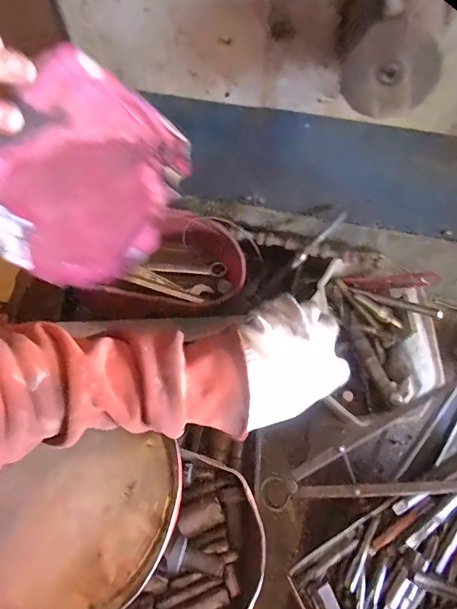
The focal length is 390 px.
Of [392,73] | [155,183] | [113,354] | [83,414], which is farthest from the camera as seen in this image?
[155,183]

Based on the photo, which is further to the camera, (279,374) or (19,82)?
(279,374)

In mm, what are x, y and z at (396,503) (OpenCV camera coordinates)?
(135, 161, 310)

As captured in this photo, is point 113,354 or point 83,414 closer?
point 83,414

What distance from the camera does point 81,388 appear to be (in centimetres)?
25.9

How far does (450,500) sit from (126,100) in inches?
16.08

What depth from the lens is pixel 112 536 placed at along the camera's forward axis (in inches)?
11.40

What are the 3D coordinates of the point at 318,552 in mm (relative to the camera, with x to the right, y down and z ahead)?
(70, 192, 298)

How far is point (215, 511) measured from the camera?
316 mm

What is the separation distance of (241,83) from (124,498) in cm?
34.1

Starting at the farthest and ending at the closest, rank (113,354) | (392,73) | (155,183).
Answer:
(155,183) > (113,354) > (392,73)

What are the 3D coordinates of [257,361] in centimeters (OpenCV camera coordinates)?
(2.3, 4.6, 31.3)

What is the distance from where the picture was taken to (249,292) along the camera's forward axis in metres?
0.47

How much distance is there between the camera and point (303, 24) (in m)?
0.26

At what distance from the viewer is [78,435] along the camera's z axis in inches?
10.79

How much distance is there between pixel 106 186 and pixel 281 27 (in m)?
0.18

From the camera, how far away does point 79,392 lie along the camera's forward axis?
0.850 feet

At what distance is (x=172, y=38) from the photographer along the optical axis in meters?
0.29

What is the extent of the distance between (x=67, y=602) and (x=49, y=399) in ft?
0.48

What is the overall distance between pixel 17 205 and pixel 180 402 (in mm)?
190

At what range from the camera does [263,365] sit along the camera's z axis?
0.31 meters

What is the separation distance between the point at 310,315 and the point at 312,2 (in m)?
0.23
